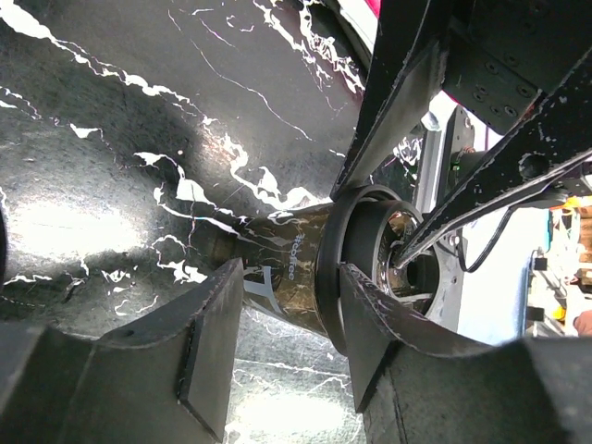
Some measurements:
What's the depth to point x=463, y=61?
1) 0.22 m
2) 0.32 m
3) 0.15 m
3)
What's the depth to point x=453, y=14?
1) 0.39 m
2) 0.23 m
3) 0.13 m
3)
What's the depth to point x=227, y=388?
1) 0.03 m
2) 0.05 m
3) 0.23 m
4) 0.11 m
4)
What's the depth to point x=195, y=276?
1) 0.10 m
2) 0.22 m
2)
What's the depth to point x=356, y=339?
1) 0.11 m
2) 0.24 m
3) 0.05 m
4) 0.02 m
1)
